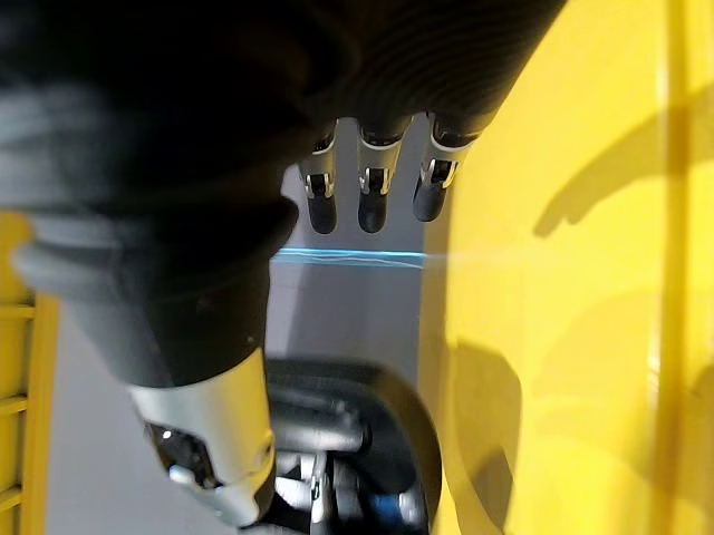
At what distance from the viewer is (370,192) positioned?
0.18 metres

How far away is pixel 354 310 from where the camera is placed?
2.824 ft

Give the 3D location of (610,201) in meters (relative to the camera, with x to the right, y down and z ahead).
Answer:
(0.148, -0.045, 0.189)

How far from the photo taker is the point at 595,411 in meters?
0.18

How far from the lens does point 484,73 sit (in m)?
0.07

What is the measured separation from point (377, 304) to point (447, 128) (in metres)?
0.76

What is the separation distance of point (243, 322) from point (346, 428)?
0.688 ft

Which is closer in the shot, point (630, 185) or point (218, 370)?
point (218, 370)

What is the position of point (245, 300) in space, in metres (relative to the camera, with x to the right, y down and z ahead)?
(-0.022, 0.004, 0.073)

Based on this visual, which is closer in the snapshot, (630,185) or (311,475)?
(630,185)

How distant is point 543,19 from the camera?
0.07 metres

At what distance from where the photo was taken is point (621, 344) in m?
0.17

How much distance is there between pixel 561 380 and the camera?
21.6 cm

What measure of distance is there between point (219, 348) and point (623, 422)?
195 mm

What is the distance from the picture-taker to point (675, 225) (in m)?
0.15

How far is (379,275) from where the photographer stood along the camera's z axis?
2.828 ft

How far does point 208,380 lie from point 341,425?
0.653 feet

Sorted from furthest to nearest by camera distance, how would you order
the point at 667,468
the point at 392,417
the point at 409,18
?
the point at 392,417 > the point at 667,468 > the point at 409,18

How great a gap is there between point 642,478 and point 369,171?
18.7cm

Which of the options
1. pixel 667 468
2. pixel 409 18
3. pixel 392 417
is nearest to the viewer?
pixel 409 18

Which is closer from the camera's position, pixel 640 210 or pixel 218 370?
pixel 218 370

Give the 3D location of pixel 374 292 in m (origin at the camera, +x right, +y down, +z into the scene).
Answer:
(0.068, 0.029, 0.860)

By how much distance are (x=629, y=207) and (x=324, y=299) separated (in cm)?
73.2
